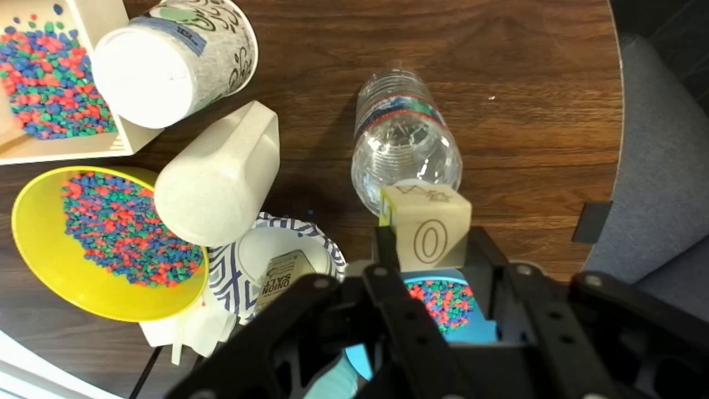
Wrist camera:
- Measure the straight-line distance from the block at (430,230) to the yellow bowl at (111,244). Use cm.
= 39.5
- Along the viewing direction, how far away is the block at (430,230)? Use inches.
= 6.2
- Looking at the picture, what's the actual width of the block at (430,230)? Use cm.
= 3.0
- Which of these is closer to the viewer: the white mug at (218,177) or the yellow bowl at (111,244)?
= white mug
